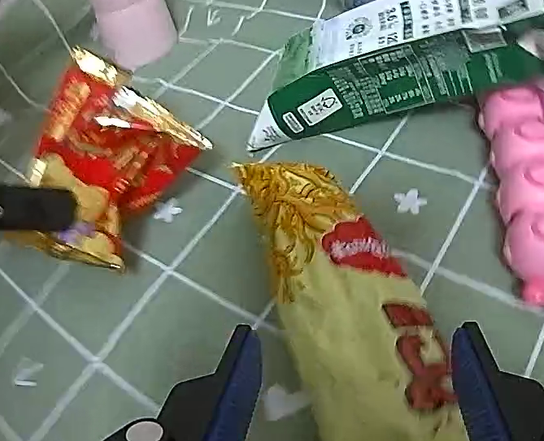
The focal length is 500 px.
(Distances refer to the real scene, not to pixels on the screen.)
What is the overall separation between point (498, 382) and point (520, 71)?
0.152 meters

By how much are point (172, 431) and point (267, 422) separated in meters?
0.085

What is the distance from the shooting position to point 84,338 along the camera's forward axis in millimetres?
199

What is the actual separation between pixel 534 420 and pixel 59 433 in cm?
16.9

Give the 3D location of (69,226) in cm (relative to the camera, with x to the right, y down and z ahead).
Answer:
(-8.4, 0.3, 19.7)

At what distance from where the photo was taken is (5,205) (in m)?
0.174

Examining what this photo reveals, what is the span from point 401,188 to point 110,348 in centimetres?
14.0

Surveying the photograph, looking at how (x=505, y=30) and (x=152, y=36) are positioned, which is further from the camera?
(x=152, y=36)

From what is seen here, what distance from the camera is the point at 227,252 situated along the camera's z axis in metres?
0.211

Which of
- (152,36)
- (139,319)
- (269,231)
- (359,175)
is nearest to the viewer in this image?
(269,231)

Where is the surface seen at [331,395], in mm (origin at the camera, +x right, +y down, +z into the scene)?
(16, 49, 135)

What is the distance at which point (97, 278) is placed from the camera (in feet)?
0.712

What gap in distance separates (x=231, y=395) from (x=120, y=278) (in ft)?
0.438

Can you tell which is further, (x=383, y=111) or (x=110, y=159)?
(x=383, y=111)

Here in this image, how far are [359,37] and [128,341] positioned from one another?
17.2 cm

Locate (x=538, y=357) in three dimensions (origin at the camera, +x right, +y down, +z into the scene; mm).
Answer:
(90, 48, 152)

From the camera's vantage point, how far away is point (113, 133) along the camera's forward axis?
0.198 metres

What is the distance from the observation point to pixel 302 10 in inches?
12.70

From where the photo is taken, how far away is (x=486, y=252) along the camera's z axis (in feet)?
0.599

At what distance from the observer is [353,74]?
214mm

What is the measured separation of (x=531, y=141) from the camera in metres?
0.181

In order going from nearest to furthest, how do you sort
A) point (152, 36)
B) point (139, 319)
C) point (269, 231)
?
point (269, 231) → point (139, 319) → point (152, 36)

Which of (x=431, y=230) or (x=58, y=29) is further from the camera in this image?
(x=58, y=29)
